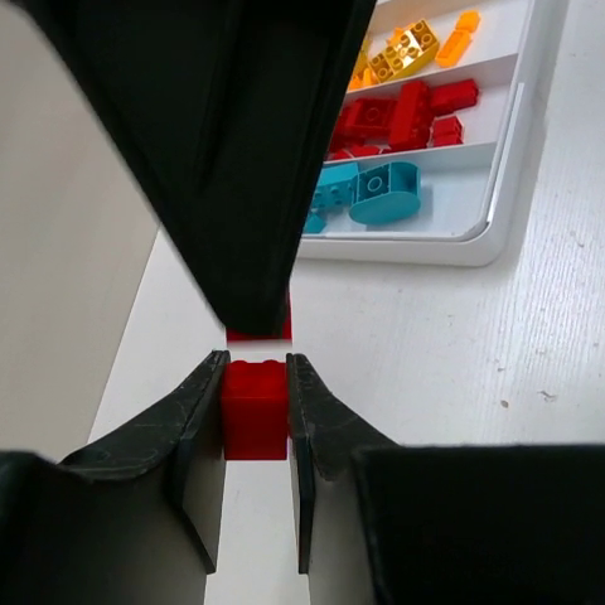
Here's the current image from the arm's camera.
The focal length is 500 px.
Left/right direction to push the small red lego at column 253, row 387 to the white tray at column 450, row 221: right.
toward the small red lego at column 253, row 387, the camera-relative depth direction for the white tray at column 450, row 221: closer
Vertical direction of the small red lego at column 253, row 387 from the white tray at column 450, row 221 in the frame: down
